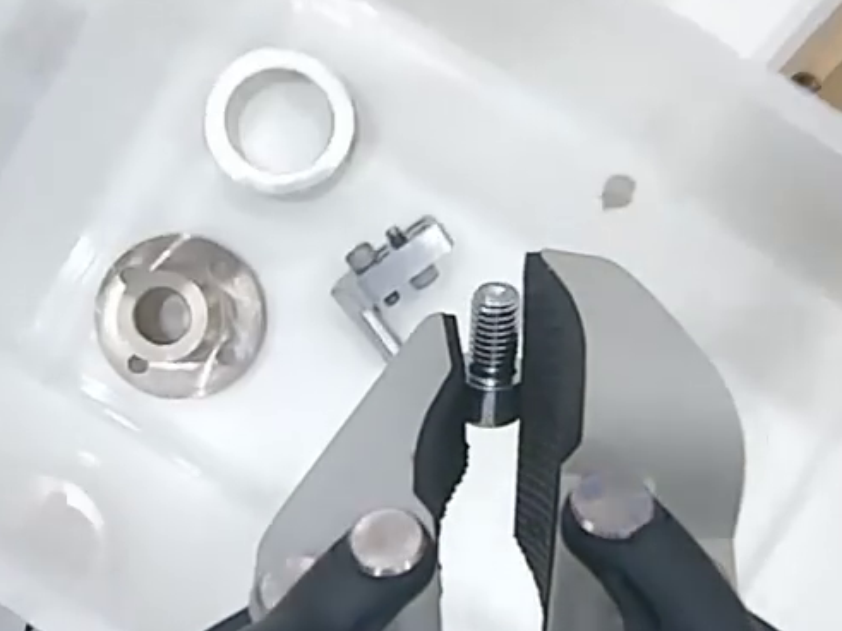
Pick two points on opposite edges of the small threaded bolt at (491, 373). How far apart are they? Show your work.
Real size ≈ 2.0 cm
Edges: (488, 426), (497, 282)
Size in pixels = √((497 - 488)² + (426 - 282)²) = 144 px
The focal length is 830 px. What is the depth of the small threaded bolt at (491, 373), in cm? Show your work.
Depth = focal length × real size / size in pixels = 830 × 2.0 / 144 = 11.5 cm
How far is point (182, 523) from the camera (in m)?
0.282
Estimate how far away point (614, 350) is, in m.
0.095
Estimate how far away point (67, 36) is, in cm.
22.8
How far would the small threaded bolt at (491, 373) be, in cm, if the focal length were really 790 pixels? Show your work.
Depth = focal length × real size / size in pixels = 790 × 2.0 / 144 = 11.0 cm
